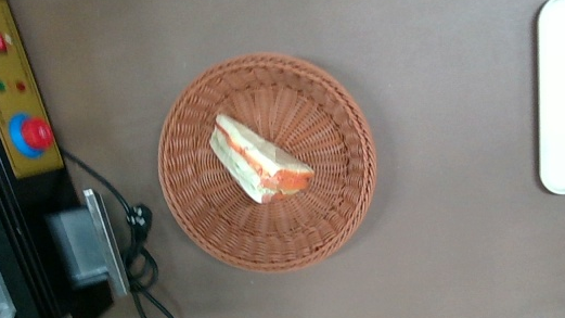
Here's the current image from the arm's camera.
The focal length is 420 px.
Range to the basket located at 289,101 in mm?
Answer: 567 mm
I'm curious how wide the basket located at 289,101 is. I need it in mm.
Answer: 287 mm
